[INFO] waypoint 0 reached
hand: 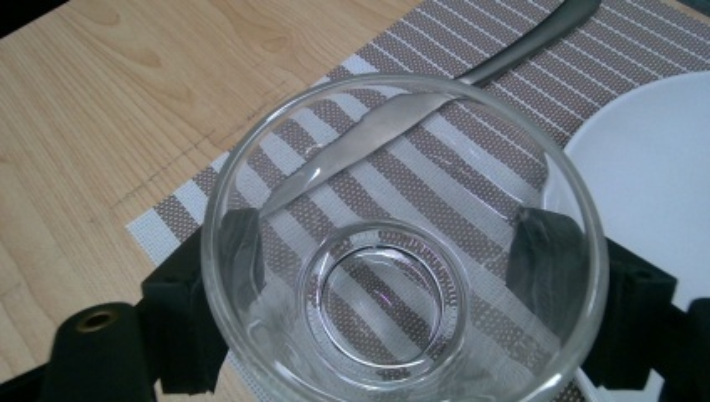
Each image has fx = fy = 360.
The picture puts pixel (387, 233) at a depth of 147 millimeters.
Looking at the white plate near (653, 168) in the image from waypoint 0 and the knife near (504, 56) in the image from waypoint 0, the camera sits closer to the white plate.
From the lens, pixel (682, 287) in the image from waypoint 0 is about 146 millimeters away.
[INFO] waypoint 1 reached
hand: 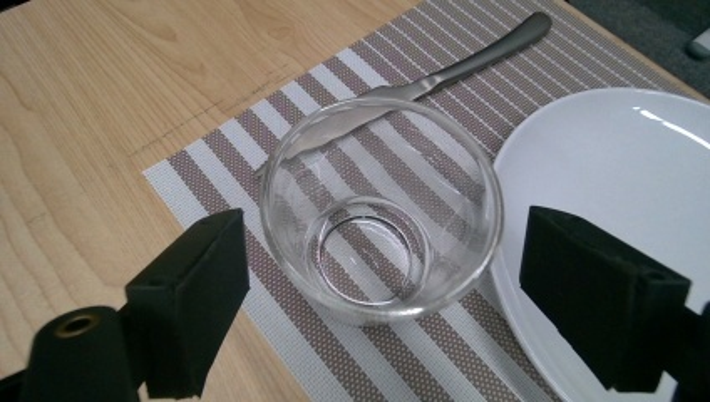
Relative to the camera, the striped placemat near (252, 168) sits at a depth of 205 millimeters.
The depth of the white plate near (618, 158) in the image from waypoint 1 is 211 millimeters.
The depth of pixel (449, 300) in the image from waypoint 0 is 133 millimeters.
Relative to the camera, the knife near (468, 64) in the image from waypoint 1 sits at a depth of 234 millimeters.
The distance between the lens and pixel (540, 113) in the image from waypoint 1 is 207 millimeters.
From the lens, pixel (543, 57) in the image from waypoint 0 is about 200 millimeters away.
